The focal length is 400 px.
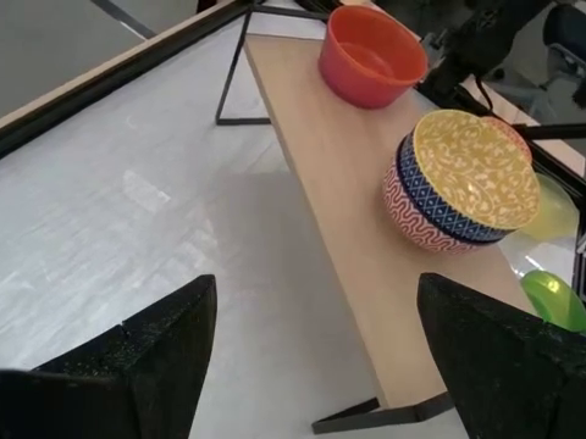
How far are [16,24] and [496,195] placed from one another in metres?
1.76

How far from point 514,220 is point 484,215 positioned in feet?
0.08

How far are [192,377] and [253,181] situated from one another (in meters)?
0.45

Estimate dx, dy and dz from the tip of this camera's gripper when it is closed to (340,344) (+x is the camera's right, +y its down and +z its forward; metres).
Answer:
(0.046, 0.123, 0.343)

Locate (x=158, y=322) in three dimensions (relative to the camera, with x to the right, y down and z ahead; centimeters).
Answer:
(-2.6, 2.0, 7.5)

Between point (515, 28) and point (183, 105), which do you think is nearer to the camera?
point (183, 105)

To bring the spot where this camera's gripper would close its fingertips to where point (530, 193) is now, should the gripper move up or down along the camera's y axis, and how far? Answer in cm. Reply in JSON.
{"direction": "up", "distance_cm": 4.1}

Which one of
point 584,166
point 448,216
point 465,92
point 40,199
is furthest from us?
point 584,166

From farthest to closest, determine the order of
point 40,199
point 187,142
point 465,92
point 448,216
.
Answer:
point 465,92 → point 187,142 → point 40,199 → point 448,216

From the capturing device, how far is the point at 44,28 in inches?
57.29

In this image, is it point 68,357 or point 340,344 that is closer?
point 68,357

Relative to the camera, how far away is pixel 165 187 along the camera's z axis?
0.47 metres

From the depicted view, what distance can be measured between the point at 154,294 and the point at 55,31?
1.53m

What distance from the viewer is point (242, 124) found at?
56.6cm

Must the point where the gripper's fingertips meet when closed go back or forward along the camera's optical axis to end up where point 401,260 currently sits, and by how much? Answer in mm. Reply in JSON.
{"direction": "forward", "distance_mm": 240}

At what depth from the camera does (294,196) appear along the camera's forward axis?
53.5cm

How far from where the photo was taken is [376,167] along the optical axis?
15.69 inches

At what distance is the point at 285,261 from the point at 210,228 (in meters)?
0.10

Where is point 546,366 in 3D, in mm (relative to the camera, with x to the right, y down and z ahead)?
(40, 23, 62)

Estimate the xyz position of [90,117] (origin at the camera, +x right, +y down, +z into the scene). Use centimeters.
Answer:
(-25.0, -12.6, 48.0)

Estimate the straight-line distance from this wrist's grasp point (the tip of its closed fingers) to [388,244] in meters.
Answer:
0.26

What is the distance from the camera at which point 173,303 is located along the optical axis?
8.5 centimetres

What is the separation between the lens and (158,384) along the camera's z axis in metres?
0.07

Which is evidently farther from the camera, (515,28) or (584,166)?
(584,166)

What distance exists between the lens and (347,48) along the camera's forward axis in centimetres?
44.6

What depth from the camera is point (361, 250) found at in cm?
34.0

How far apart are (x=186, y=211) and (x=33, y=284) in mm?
172
